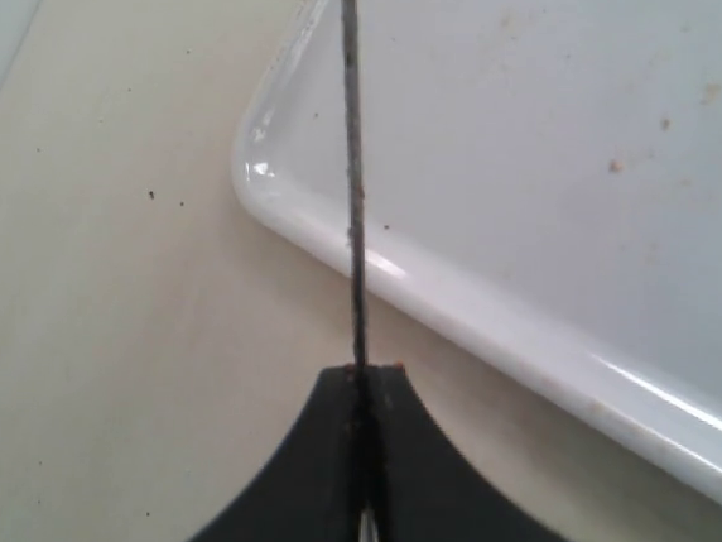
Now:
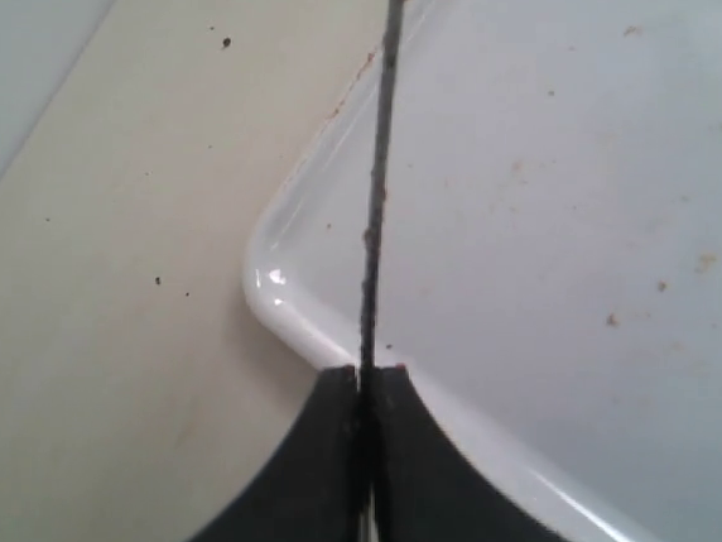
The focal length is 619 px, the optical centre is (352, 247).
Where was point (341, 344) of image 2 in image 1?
[335, 226]
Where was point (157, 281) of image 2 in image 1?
[150, 195]
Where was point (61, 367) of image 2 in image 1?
[65, 288]
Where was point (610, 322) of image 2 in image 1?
[612, 169]
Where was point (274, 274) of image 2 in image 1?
[262, 168]
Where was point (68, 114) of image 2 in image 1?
[47, 39]
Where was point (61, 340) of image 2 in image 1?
[62, 263]
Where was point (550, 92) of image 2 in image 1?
out of view
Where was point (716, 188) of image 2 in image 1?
[719, 13]
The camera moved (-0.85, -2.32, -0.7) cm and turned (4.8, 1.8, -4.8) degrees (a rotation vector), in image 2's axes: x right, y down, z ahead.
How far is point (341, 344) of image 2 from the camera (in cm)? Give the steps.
In image 1: (335, 226)
Lens distortion: small
Corrected for the turn = (335, 226) rotated by (-4.8, -1.8, 4.8) degrees = (315, 276)
Parallax in y = 276 - 344 = -68 px
Pixels from centre = 276 - 247 = 29 px
Depth = (focal length × move down - pixels from centre × move ahead) / parallax = (619 × (-2.32) - 29 × (-0.7)) / (-68) = (-1436.08 - (-20.3)) / (-68) = -1415.78 / (-68) = 20.8 cm
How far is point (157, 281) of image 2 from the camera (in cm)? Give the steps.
In image 1: (150, 195)
Lens distortion: small
Corrected for the turn = (150, 195) rotated by (-4.8, -1.8, 4.8) degrees = (132, 229)
Parallax in y = 229 - 281 = -52 px
Pixels from centre = 229 - 247 = -18 px
Depth = (focal length × move down - pixels from centre × move ahead) / parallax = (619 × (-2.32) - (-18) × (-0.7)) / (-52) = (-1436.08 - 12.6) / (-52) = -1448.68 / (-52) = 27.9 cm
